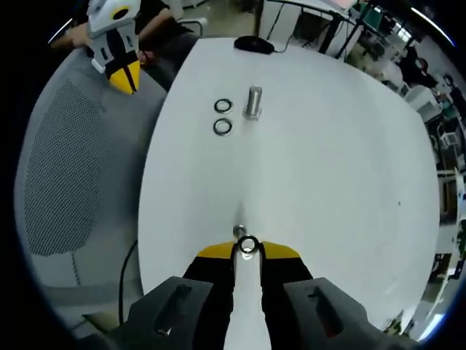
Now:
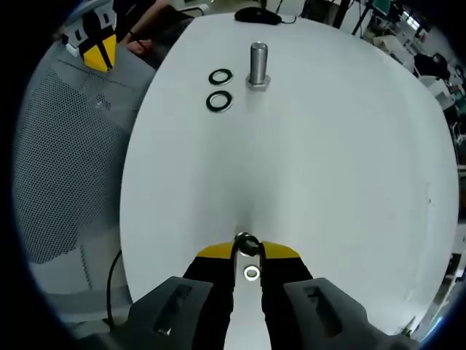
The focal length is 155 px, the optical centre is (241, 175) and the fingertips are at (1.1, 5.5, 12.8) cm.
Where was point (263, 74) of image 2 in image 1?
[257, 108]
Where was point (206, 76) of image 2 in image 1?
[212, 104]
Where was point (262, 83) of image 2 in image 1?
[255, 114]
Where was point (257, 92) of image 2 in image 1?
[251, 121]
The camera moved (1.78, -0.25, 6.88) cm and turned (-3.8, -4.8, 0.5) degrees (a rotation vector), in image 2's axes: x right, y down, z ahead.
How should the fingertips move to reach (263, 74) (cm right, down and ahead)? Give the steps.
In image 1: (257, 108)
Lens distortion: too large to triangulate
Depth by eye ≈ 16.2 cm
Right of the camera ≈ 2.7 cm
Down from the camera ≈ -12.6 cm
From the fingertips = (right, down, depth) - fingertips = (2.7, -12.6, 16.2) - (1.1, 5.5, 12.8) = (1.6, -18.1, 3.4) cm
Between the fingers? no
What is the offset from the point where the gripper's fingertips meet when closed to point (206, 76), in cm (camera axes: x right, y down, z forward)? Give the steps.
In image 1: (212, 104)
Lens distortion: too large to triangulate
Depth by eye ≈ 19.7 cm
Right of the camera ≈ -5.4 cm
Down from the camera ≈ -15.2 cm
From the fingertips = (right, down, depth) - fingertips = (-5.4, -15.2, 19.7) - (1.1, 5.5, 12.8) = (-6.5, -20.7, 6.9) cm
Between the fingers? no
